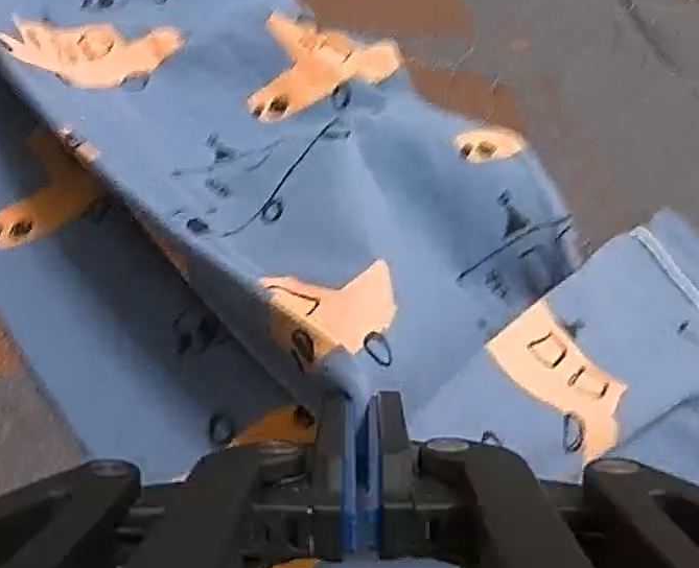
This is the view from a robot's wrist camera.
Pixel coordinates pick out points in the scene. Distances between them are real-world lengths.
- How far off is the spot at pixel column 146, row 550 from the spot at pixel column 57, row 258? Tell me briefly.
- ~177 mm
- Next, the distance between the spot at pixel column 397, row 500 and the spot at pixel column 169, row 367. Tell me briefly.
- Close to 137 mm.
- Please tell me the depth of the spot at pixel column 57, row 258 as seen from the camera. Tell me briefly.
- Roughly 233 mm from the viewpoint.
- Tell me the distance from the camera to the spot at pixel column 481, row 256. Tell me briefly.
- Looks like 269 mm.
